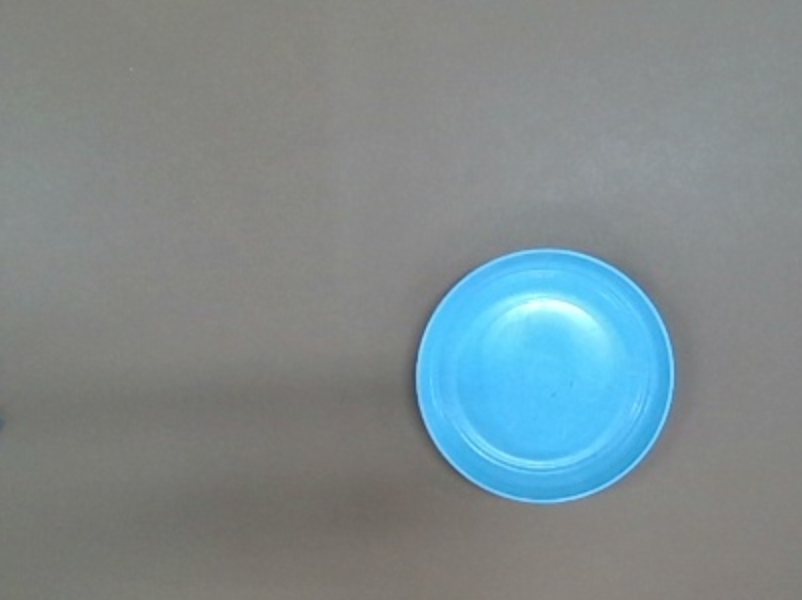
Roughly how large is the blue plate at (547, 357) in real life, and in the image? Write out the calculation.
True span ≈ 19.7 cm
Edges: (417, 377), (673, 377)
Span in the image = 673 − 417 = 256 px
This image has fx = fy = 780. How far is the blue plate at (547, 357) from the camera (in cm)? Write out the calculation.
Depth = focal length × true span / span in the image = 780 × 19.7 / 256 = 60.0 cm
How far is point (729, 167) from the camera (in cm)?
58.9
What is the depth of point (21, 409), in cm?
62.6
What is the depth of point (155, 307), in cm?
61.1
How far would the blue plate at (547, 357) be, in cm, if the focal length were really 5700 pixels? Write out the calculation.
Depth = focal length × true span / span in the image = 5700 × 19.7 / 256 = 438.6 cm
